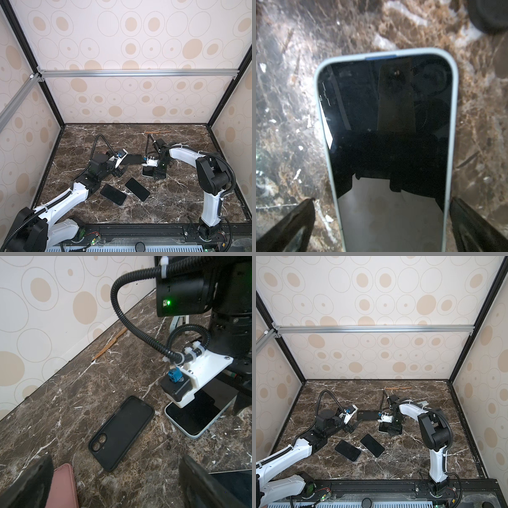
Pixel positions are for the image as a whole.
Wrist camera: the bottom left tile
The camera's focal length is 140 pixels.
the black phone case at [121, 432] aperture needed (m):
0.077
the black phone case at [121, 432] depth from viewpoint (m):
0.299
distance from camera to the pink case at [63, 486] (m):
0.268
